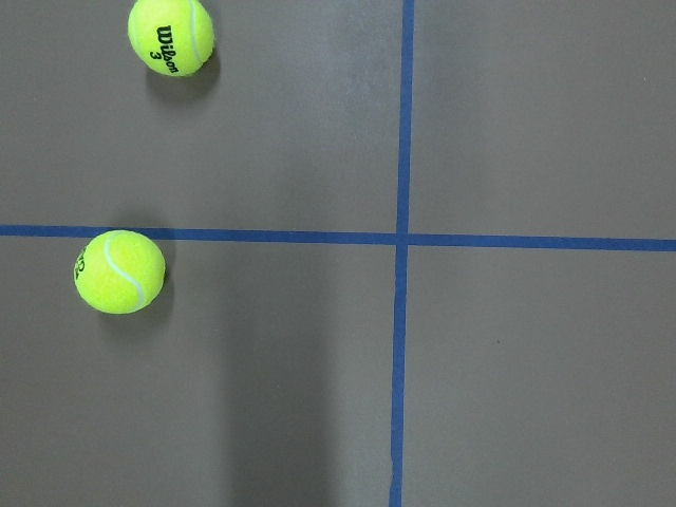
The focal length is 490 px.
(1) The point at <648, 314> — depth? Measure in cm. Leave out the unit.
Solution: 40.0
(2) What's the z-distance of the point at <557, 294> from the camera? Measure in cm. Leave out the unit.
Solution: 40.6
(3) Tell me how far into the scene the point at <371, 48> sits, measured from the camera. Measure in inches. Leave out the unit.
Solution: 17.1
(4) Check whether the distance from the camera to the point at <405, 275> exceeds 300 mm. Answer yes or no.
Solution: yes
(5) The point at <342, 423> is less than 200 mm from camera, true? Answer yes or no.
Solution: no
